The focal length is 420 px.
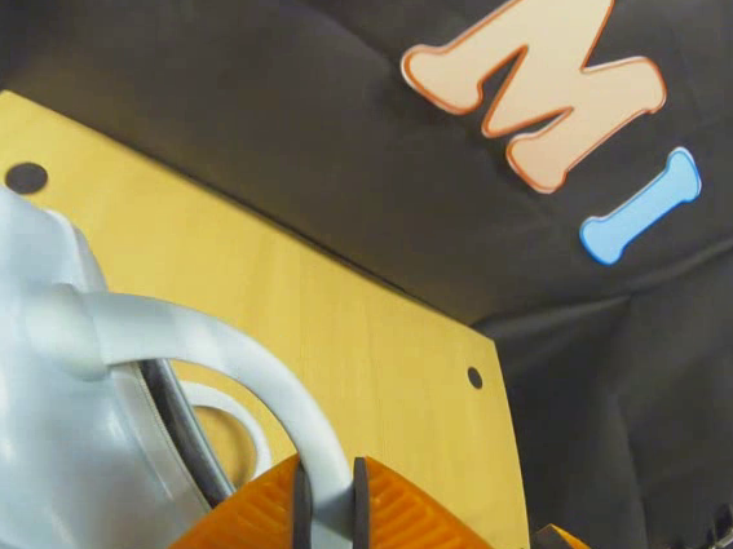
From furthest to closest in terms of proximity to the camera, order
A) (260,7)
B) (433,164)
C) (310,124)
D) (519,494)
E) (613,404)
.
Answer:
(613,404), (519,494), (433,164), (310,124), (260,7)

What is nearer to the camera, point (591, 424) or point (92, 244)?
point (92, 244)

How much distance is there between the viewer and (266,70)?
0.376 m

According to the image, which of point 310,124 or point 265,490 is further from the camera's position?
point 310,124

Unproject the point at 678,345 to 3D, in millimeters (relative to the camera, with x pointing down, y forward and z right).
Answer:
(171, 736, 716)

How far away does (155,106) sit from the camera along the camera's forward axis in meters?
0.402

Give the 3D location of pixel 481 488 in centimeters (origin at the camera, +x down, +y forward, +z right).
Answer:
(42.5, 61.8, 21.0)

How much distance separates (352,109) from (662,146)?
18.97 inches

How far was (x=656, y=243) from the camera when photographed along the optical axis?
0.685 metres

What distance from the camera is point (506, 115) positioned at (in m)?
0.441

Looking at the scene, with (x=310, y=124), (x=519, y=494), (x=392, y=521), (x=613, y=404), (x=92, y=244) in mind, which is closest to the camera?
(x=392, y=521)

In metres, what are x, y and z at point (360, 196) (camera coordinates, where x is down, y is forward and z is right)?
(-0.119, 0.548, -0.008)

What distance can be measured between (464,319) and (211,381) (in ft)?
1.933

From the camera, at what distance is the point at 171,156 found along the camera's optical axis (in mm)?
472

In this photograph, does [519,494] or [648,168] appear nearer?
[648,168]

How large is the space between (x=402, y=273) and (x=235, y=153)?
357 millimetres

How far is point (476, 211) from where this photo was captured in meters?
0.581

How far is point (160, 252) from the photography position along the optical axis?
43.8 cm

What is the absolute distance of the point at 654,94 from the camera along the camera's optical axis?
0.414 metres

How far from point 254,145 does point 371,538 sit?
479 millimetres

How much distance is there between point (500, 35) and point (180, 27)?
1.076 ft

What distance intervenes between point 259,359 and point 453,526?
73 millimetres

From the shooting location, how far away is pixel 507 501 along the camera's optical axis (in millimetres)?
654
